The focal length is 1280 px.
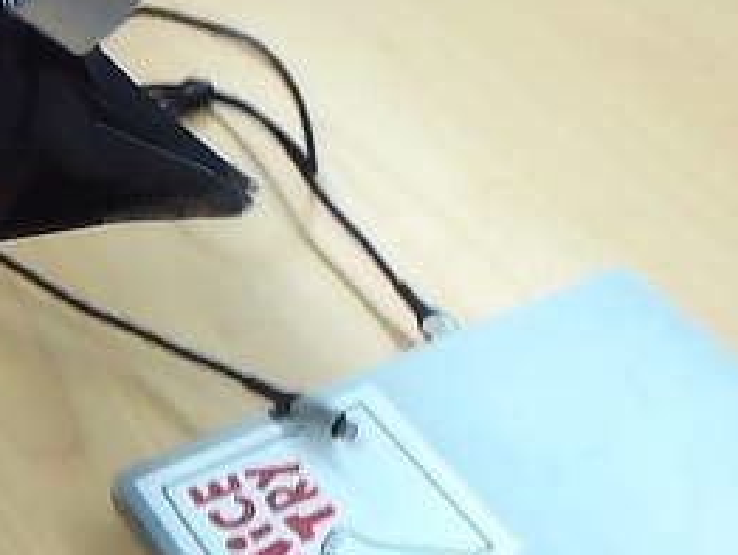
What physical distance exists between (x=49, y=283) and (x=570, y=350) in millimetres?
204

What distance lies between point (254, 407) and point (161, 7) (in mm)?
302

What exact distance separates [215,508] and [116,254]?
0.16 m

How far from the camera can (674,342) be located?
490 millimetres

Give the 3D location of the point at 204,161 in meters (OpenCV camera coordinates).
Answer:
(-0.050, -0.035, 0.404)

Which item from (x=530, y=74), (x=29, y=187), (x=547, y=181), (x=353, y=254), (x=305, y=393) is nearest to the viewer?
(x=29, y=187)

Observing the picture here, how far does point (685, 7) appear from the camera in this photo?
30.15 inches

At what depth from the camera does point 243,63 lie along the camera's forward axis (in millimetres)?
667

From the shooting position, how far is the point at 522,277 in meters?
0.55

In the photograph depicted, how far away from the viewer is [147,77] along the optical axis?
2.122 feet

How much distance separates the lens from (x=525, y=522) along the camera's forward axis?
416mm

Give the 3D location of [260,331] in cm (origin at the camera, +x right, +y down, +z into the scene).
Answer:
(-4.2, 2.1, 51.0)

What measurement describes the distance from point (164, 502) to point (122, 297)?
12.8cm

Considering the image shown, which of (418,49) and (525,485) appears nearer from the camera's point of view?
(525,485)

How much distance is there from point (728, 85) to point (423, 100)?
0.576 ft

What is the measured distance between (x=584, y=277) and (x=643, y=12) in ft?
0.96

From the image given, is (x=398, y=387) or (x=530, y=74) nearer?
(x=398, y=387)

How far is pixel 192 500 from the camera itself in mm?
415

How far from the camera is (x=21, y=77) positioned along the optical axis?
359 mm

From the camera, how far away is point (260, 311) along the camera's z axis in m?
0.52

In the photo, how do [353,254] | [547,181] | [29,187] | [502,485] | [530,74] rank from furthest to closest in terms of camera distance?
[530,74] > [547,181] > [353,254] > [502,485] > [29,187]

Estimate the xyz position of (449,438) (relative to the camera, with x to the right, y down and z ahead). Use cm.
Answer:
(2.8, 5.6, 44.3)

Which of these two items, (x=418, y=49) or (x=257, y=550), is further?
(x=418, y=49)
